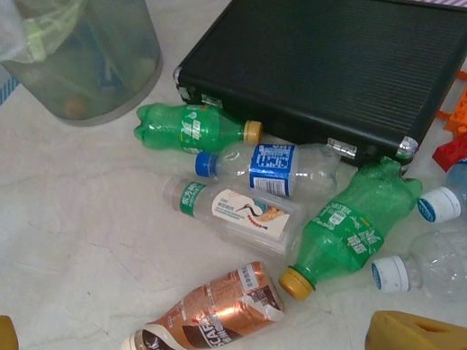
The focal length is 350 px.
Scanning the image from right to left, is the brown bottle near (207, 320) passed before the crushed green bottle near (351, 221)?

no

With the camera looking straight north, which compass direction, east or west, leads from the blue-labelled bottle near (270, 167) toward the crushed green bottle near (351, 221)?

east

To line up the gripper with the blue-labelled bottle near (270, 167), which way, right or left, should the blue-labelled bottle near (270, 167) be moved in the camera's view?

left

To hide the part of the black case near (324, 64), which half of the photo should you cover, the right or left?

right

